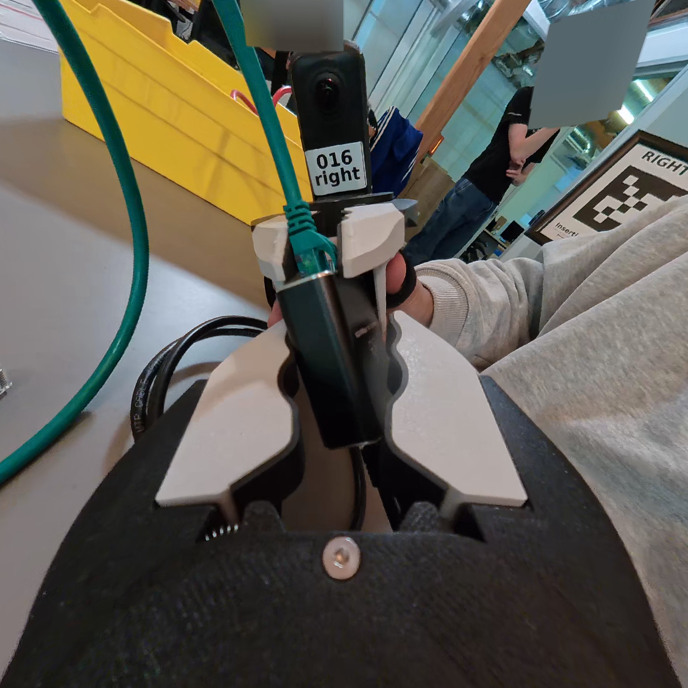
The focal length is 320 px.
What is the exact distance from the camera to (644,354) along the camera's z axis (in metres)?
0.224

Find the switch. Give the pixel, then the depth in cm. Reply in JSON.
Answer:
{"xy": [328, 357], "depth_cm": 10.1}

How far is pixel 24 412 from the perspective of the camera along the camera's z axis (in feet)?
0.423

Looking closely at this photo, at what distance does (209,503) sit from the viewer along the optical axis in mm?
62

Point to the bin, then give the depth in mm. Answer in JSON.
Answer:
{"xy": [161, 100], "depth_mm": 284}

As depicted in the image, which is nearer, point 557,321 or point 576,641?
point 576,641

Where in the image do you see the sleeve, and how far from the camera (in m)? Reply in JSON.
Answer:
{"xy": [581, 291], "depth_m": 0.293}

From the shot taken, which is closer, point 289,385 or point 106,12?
point 289,385

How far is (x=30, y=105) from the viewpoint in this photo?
283mm

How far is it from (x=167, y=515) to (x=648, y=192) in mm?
994

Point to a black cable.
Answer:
(161,373)

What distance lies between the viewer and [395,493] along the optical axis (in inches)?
3.00

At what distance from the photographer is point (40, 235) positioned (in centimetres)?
19.3

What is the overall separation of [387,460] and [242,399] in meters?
0.041

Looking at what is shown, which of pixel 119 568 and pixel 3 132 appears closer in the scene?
pixel 119 568

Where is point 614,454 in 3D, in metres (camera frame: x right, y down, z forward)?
(0.179, 0.073, 0.208)

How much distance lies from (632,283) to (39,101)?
21.88 inches

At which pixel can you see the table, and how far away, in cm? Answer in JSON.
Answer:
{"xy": [43, 194], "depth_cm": 21.8}

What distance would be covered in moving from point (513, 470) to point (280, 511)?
0.419 ft

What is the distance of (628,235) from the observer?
0.296 meters

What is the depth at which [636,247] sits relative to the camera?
267 mm

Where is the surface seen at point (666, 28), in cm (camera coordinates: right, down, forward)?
(256.1, -250.4, 248.5)

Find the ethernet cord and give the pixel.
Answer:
[133, 226]
